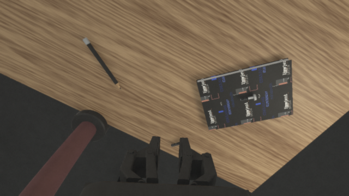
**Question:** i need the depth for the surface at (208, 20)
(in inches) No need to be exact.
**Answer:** I'd say 15 inches.

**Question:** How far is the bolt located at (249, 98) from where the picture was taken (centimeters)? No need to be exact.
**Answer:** Depth: 42 centimeters.

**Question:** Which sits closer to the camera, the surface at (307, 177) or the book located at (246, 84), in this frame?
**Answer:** The book located at (246, 84).

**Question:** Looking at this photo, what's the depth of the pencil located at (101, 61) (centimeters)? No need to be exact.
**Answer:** Depth: 42 centimeters.

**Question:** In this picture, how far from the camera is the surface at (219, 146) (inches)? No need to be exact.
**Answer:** It's 20 inches away.

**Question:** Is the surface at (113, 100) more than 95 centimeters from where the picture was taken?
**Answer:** nope

